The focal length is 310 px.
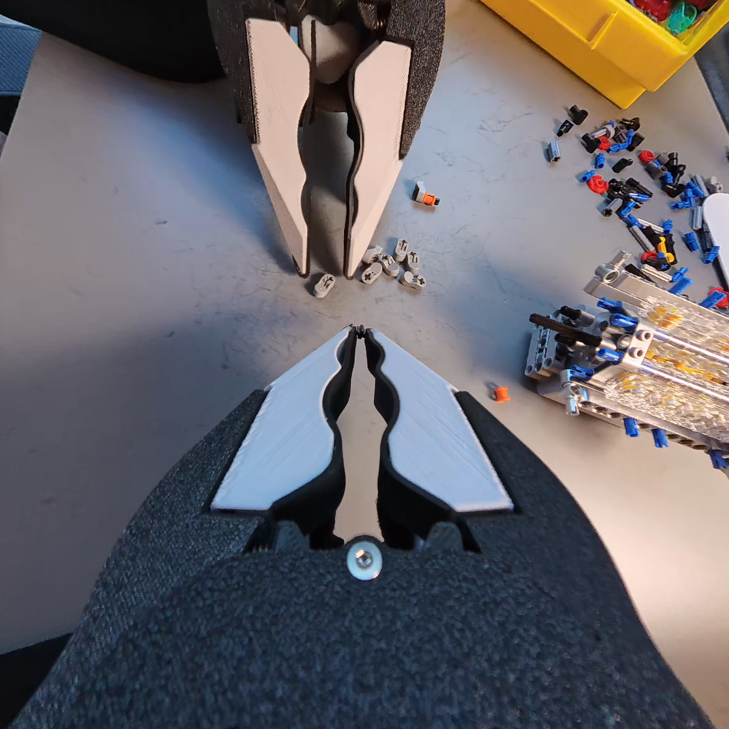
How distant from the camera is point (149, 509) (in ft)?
0.207

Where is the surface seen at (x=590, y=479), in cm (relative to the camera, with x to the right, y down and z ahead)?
(13.6, 6.9, 18.3)

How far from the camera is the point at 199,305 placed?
0.175 metres

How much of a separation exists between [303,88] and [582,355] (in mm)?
184

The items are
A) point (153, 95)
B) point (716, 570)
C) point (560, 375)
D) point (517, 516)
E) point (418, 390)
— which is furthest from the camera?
point (153, 95)

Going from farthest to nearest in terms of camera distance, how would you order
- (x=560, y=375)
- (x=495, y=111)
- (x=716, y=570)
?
(x=495, y=111) → (x=716, y=570) → (x=560, y=375)

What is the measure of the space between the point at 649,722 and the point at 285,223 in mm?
188

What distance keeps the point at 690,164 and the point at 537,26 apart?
7.30 inches

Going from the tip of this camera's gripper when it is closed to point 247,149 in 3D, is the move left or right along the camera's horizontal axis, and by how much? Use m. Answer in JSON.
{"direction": "left", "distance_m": 0.079}

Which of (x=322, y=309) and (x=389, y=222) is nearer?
(x=322, y=309)

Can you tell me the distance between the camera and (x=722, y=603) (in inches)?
6.89

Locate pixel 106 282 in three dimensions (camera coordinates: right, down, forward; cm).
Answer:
(-14.3, -4.5, 16.9)

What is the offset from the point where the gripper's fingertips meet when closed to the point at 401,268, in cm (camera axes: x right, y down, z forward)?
(2.5, -4.9, 4.9)

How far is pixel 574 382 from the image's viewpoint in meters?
0.153

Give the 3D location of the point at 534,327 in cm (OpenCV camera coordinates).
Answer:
(11.0, -2.4, 19.9)

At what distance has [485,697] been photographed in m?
0.039

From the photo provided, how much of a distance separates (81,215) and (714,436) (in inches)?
13.90

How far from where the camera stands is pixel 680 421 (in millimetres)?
146

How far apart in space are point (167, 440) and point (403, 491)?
13.8 centimetres

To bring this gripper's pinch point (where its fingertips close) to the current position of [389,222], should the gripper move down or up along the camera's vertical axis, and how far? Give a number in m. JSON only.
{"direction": "up", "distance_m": 0.083}

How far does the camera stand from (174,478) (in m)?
0.069

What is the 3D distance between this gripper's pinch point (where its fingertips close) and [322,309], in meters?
0.046

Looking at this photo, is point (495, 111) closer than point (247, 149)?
No

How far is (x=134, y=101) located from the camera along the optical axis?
0.203 meters

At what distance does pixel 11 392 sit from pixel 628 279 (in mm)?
311

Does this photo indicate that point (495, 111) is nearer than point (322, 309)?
No

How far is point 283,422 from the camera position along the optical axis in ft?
0.278
